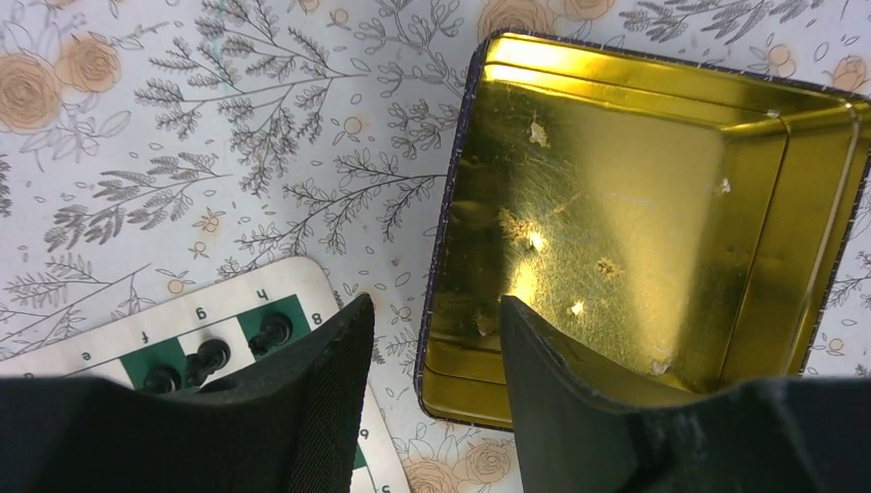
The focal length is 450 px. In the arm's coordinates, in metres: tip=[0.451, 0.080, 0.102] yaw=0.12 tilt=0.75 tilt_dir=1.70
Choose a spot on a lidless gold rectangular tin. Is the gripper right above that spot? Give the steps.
Lidless gold rectangular tin: pixel (654, 177)
Going straight down, the gripper lands at: (440, 281)
Gap right in the picture ≈ 0.112 m
Gap up in the picture ≈ 0.045 m
Picture right, in the arm's axes = (cos(yaw), sin(yaw)) = (cos(0.12), sin(0.12)) = (0.993, 0.120)
Picture up, in the arm's axes = (-sin(yaw), cos(yaw)) = (-0.120, 0.993)
Move = gap right × picture right + gap up × picture up = 0.112 × (0.993, 0.120) + 0.045 × (-0.120, 0.993) = (0.106, 0.058) m
Target = tip + move = (0.451, 0.080) + (0.106, 0.058) = (0.557, 0.138) m
Distance to move = √(0.106² + 0.058²) = 0.121 m
Lined up (within 0.02 m)? 0.121 ≥ 0.02, so no
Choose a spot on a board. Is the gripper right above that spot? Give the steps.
Board: pixel (146, 341)
Going straight down, the gripper lands at: (440, 281)
Gap right in the picture ≈ -0.169 m
Gap up in the picture ≈ -0.044 m
Picture right, in the arm's axes = (cos(yaw), sin(yaw)) = (cos(0.12), sin(0.12)) = (0.993, 0.120)
Picture up, in the arm's axes = (-sin(yaw), cos(yaw)) = (-0.120, 0.993)
Move = gap right × picture right + gap up × picture up = -0.169 × (0.993, 0.120) + (-0.044) × (-0.120, 0.993) = (-0.163, -0.064) m
Target = tip + move = (0.451, 0.080) + (-0.163, -0.064) = (0.288, 0.016) m
Distance to move = √((-0.163)² + (-0.064)²) = 0.175 m
Lined up (within 0.02 m)? 0.175 ≥ 0.02, so no
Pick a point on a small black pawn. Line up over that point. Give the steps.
Small black pawn: pixel (206, 362)
Going straight down, the gripper lands at: (440, 281)
Gap right in the picture ≈ -0.128 m
Gap up in the picture ≈ -0.051 m
Picture right, in the arm's axes = (cos(yaw), sin(yaw)) = (cos(0.12), sin(0.12)) = (0.993, 0.120)
Picture up, in the arm's axes = (-sin(yaw), cos(yaw)) = (-0.120, 0.993)
Move = gap right × picture right + gap up × picture up = -0.128 × (0.993, 0.120) + (-0.051) × (-0.120, 0.993) = (-0.121, -0.066) m
Target = tip + move = (0.451, 0.080) + (-0.121, -0.066) = (0.330, 0.014) m
Distance to move = √((-0.121)² + (-0.066)²) = 0.138 m
Already lined up (within 0.02 m)? 0.138 ≥ 0.02, so no
